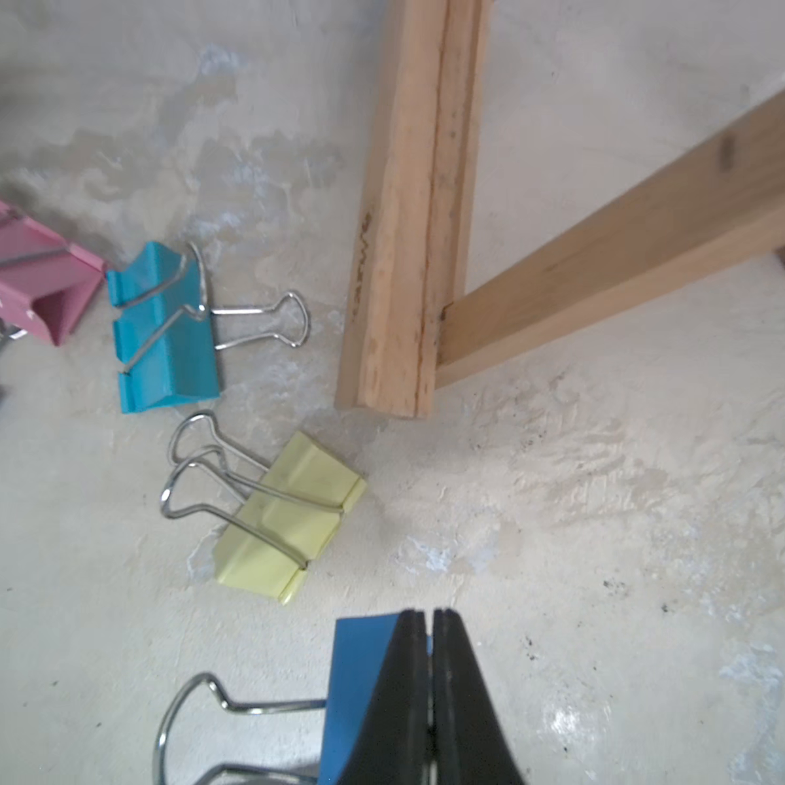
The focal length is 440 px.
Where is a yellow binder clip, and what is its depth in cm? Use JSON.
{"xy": [286, 521], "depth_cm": 16.8}
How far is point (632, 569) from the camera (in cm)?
19.5
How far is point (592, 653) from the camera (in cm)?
18.7
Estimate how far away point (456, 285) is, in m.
0.142
